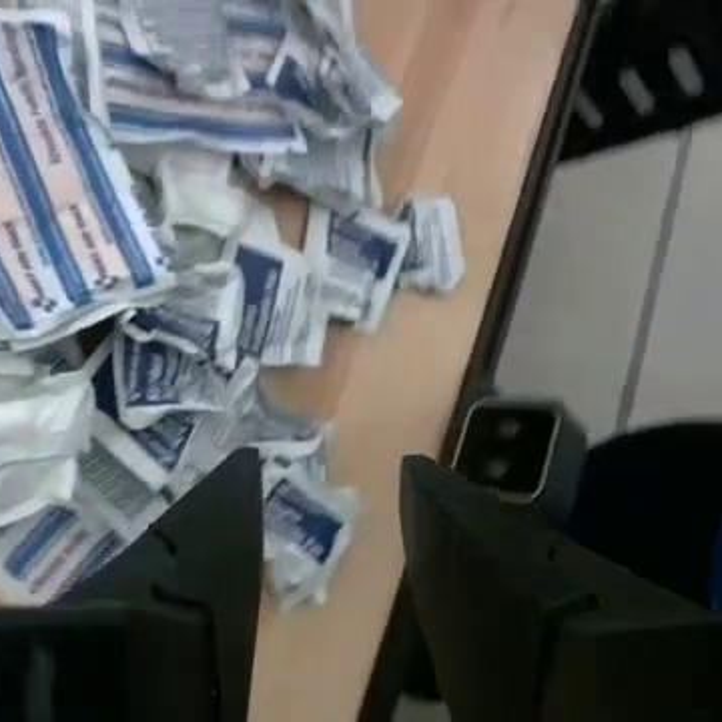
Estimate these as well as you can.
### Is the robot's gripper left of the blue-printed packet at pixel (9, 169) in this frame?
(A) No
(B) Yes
A

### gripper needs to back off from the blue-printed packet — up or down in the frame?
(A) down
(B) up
A

